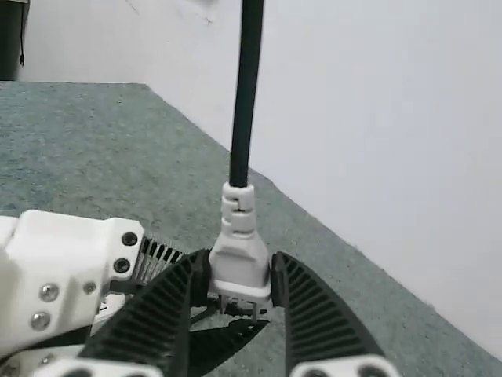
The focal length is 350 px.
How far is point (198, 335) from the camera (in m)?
0.142
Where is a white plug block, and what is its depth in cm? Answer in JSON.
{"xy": [239, 257], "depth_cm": 10.8}
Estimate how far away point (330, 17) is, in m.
0.496
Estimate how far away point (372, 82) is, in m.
0.479
